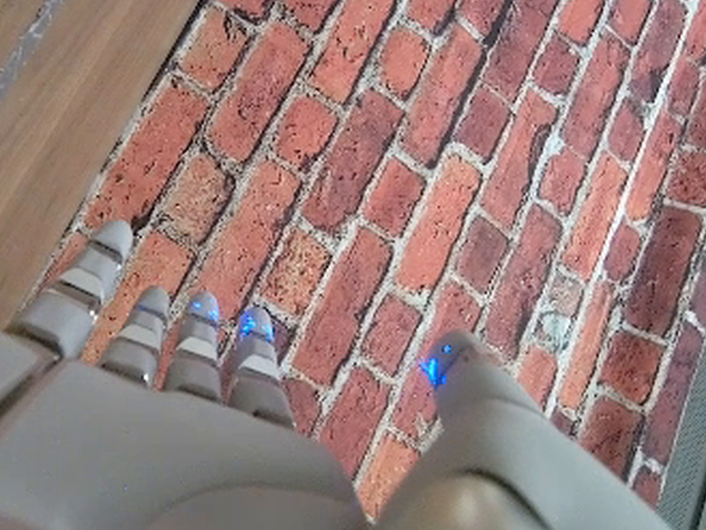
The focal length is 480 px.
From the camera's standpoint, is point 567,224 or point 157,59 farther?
point 567,224

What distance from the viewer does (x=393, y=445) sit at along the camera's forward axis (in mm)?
583

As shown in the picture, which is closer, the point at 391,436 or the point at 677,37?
the point at 391,436

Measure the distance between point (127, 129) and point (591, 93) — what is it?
65.0 centimetres

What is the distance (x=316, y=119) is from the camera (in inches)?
23.39

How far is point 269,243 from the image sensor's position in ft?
1.794

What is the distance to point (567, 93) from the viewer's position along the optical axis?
30.22 inches

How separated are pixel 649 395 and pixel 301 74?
605 millimetres

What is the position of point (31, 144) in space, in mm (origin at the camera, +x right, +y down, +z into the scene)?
(-225, -79, 294)

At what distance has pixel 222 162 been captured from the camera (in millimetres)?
537

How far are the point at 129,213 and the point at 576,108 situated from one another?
2.073ft

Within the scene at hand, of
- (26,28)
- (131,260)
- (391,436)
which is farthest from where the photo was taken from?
(391,436)

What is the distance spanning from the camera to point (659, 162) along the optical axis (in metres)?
0.846

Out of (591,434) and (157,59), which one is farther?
(591,434)

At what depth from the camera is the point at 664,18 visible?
873mm

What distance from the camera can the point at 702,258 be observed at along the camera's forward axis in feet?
2.665

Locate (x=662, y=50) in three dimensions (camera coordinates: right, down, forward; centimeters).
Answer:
(44.5, -29.8, 86.4)

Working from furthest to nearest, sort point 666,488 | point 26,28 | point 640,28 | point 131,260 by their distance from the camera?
point 666,488, point 640,28, point 131,260, point 26,28

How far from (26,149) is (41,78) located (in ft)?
0.170

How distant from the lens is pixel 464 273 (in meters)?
0.656

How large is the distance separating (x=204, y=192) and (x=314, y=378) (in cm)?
23.5

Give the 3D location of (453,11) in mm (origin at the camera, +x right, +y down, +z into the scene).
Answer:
(124, -313, 701)

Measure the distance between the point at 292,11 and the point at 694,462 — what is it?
1525 millimetres
